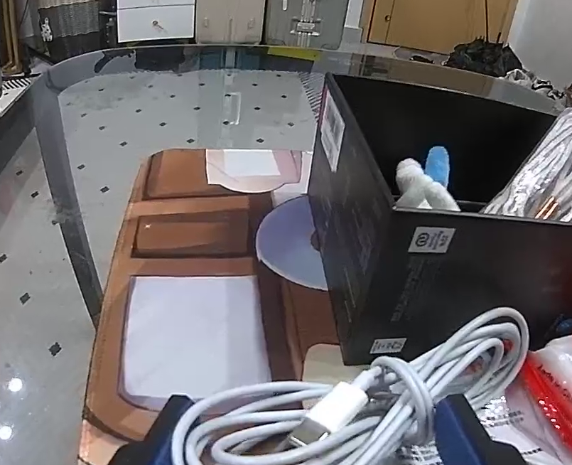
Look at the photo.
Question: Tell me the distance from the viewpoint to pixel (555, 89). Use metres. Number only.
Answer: 1.771

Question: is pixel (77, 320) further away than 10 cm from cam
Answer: yep

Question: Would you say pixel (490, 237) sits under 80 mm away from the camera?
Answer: nope

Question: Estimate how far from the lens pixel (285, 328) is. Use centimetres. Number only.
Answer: 17.5

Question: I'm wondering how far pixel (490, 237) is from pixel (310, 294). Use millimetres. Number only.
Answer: 88

